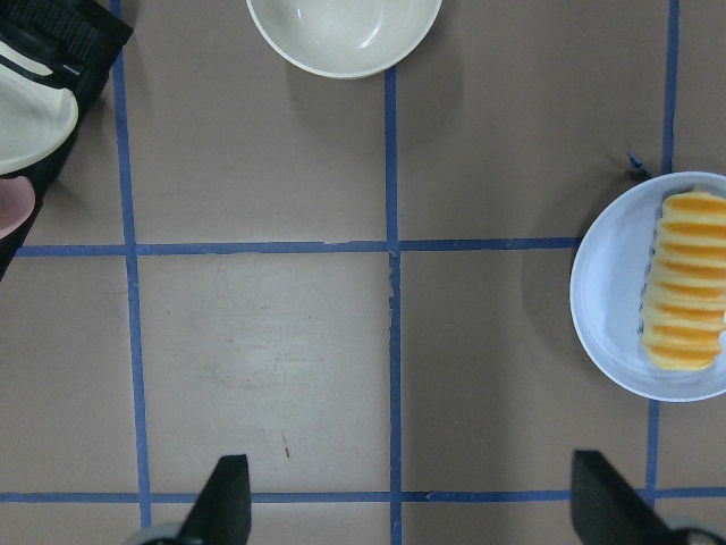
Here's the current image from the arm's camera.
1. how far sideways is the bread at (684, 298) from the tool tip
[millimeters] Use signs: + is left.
-248
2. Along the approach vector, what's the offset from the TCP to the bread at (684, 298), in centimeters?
27.7
